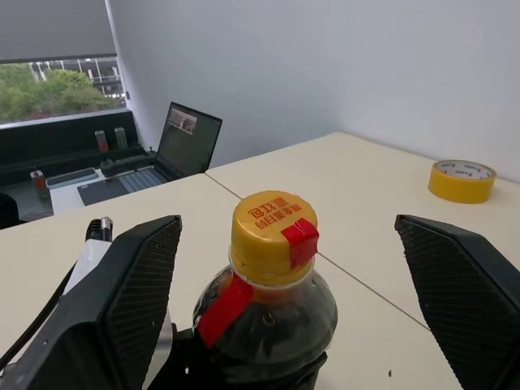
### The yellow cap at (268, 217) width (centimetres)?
2.5 cm.

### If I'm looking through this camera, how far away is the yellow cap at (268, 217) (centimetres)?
9.6 cm.

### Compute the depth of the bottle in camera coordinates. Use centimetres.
10.9 cm.

